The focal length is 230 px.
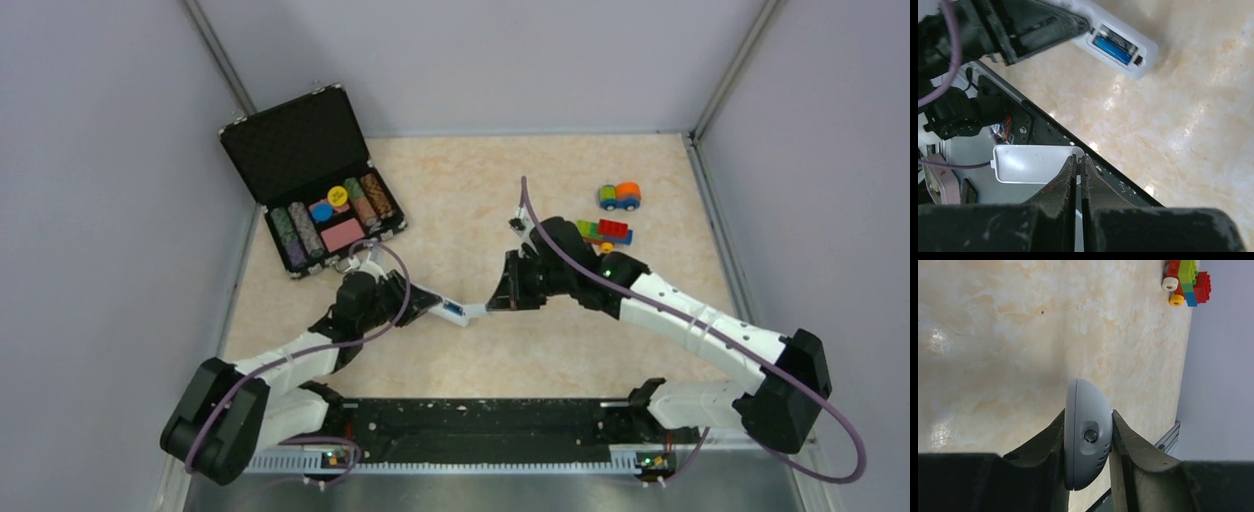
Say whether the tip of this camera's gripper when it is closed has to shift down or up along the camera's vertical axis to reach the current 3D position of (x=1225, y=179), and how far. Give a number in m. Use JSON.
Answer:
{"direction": "down", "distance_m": 0.038}

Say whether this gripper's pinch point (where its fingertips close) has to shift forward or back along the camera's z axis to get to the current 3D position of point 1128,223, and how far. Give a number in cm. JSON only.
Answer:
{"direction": "back", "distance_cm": 11.6}

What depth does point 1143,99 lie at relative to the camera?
11.51 inches

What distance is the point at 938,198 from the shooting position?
886mm

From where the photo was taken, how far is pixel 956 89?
1.311ft

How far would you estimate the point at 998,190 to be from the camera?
607 mm

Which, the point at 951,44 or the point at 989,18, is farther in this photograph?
the point at 951,44

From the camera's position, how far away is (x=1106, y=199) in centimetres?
7.8

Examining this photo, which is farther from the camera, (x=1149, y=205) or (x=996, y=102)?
(x=996, y=102)

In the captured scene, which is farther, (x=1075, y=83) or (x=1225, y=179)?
(x=1075, y=83)

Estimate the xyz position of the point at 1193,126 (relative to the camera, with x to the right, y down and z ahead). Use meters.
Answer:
(0.124, 0.000, 0.261)

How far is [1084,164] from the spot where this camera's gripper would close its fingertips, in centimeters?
2.7

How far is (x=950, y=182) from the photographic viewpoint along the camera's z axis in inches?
30.17

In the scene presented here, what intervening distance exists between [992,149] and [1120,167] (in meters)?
0.37

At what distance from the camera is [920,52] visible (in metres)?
0.23

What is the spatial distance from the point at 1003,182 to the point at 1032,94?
0.30 m

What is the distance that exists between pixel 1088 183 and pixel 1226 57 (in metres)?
0.21

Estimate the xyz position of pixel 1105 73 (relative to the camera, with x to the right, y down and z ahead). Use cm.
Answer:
(2.7, -7.3, 31.8)

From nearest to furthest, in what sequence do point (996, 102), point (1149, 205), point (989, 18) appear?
point (989, 18) → point (1149, 205) → point (996, 102)

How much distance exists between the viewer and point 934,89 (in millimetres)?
281

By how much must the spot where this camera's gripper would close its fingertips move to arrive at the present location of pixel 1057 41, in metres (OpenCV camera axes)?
(-0.025, -0.106, 0.080)

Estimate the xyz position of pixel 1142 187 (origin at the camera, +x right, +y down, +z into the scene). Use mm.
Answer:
(81, 88, 326)

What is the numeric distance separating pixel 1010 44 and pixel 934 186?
907 mm

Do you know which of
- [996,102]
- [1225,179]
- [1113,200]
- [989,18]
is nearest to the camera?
[1113,200]

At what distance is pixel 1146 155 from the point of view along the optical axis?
1.012 ft

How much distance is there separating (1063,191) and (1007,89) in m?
0.43

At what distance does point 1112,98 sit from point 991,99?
0.866 ft
